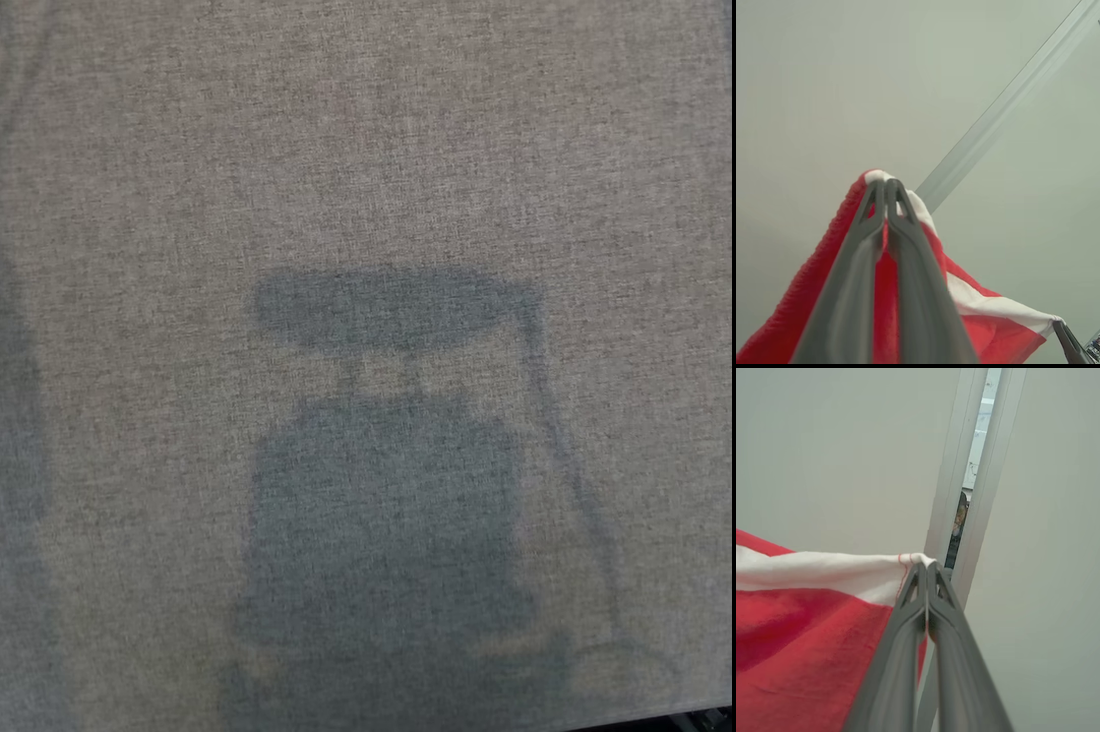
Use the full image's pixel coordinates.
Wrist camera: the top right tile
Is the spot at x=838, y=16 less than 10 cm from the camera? no
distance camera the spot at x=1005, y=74 About 0.512 m from the camera.
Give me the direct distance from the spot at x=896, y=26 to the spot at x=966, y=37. I get 0.139 m.
